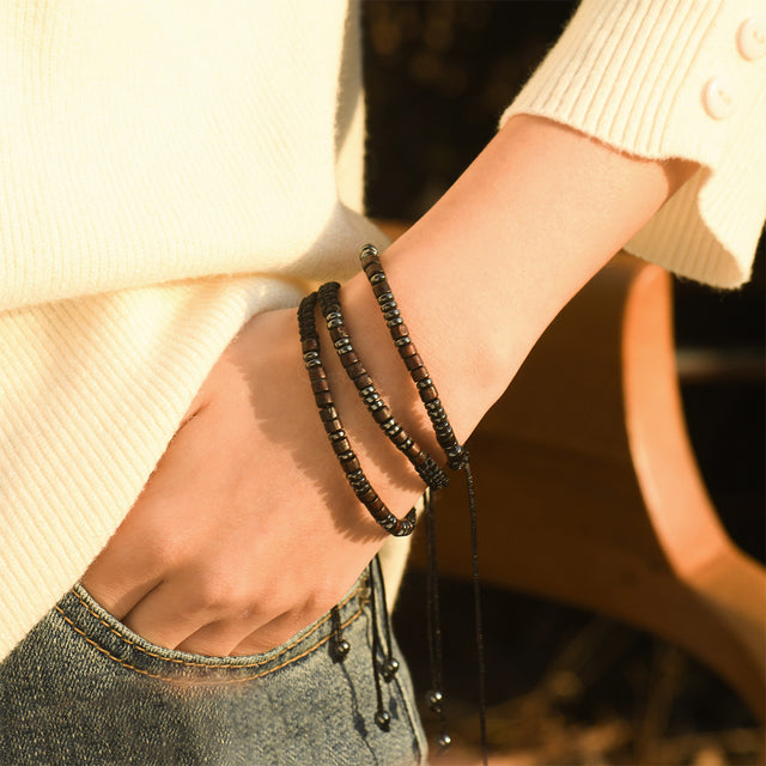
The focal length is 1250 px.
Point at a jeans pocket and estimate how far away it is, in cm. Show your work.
Position in the image: (189, 662)
Endpoints: (58, 614), (350, 624)
Size in the image = sqrt((350 - 58)**2 + (624 - 614)**2) = 292 px
Real size ~ 8.9 cm
Depth = focal length * real size / size in the image = 1250 * 8.9 / 292 = 38.1 cm
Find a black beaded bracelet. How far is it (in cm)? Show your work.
Position in the image: (336, 426)
Endpoints: (301, 302), (396, 536)
Size in the image = sqrt((396 - 301)**2 + (536 - 302)**2) = 253 px
Real size ~ 7.4 cm
Depth = focal length * real size / size in the image = 1250 * 7.4 / 253 = 36.6 cm
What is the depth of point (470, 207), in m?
0.375
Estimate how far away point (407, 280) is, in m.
0.371
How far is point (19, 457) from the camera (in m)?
0.368
